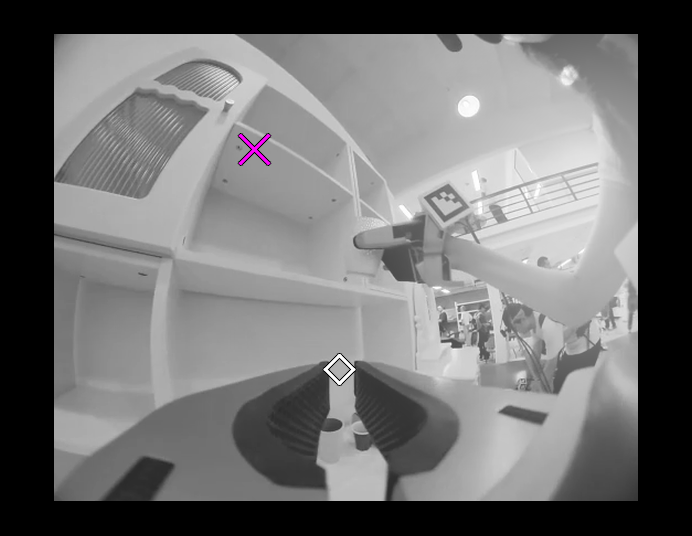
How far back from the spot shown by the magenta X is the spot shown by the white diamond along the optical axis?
26.5 cm
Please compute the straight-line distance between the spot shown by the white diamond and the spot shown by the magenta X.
76.4 cm
